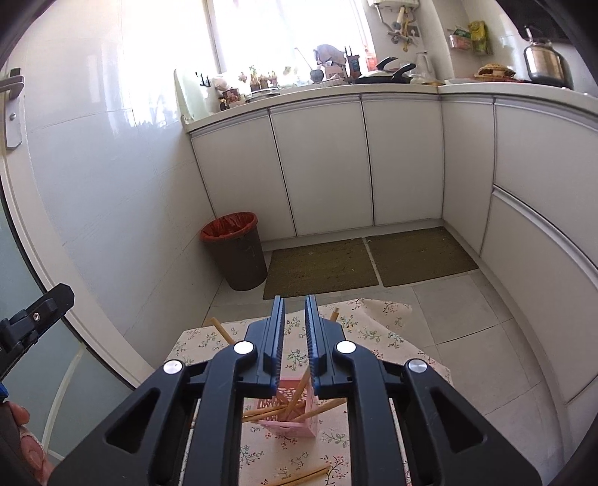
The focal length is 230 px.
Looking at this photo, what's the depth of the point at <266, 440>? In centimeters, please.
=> about 27.5 centimeters
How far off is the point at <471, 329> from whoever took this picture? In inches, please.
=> about 22.9 inches
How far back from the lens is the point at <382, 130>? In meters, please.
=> about 0.868 meters
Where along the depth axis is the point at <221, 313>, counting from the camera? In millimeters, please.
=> about 935 millimeters
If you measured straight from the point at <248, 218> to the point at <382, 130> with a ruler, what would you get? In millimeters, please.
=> about 731 millimeters
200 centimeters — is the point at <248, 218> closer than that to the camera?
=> yep
